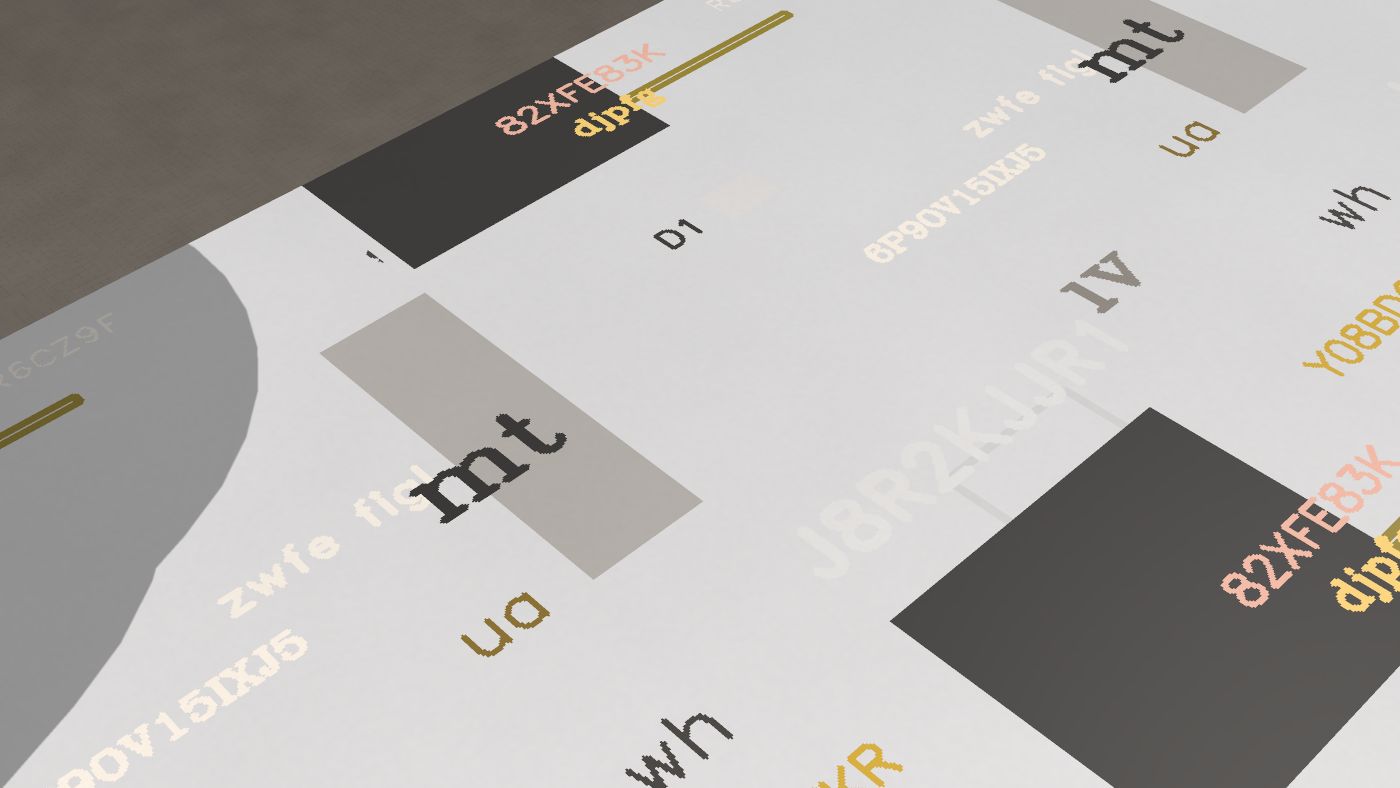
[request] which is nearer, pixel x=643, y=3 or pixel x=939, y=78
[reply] Pixel x=939, y=78
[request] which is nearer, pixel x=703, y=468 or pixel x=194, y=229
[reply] Pixel x=703, y=468
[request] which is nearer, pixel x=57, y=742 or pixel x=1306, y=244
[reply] Pixel x=57, y=742
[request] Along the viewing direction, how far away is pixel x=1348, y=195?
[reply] Around 190 mm
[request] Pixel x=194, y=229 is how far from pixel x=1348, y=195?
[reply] Around 1511 mm
